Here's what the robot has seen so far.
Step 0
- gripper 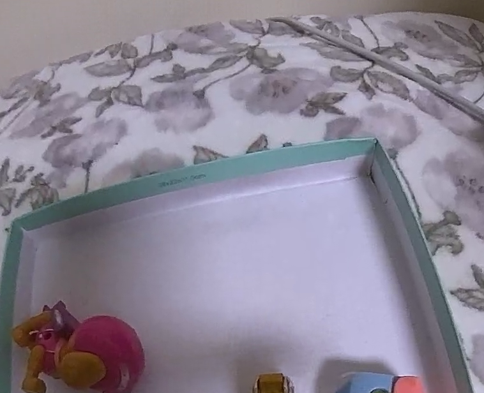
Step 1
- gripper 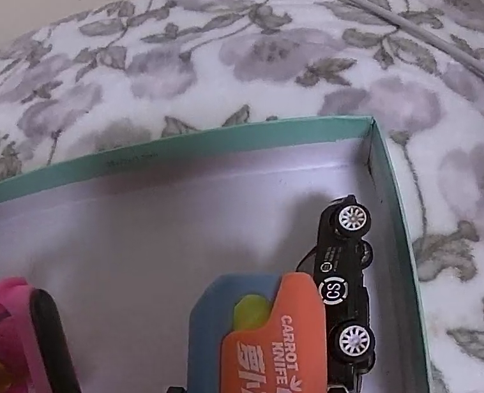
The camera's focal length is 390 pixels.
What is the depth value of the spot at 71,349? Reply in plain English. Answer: Estimated at 6.4 inches.
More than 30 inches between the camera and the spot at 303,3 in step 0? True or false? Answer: False
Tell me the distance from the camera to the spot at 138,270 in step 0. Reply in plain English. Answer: I'd say 8.7 inches.
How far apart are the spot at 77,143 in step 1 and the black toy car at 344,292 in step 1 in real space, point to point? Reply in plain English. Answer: Just about 7.6 inches.
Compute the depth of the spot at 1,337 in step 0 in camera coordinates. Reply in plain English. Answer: About 7.1 inches from the camera.
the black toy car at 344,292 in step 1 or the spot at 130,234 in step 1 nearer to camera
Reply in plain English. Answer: The black toy car at 344,292 in step 1 sits closer.
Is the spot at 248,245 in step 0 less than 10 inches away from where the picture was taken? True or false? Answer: True
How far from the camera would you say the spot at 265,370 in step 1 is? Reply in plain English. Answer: The spot at 265,370 in step 1 sits about 3.9 inches away.
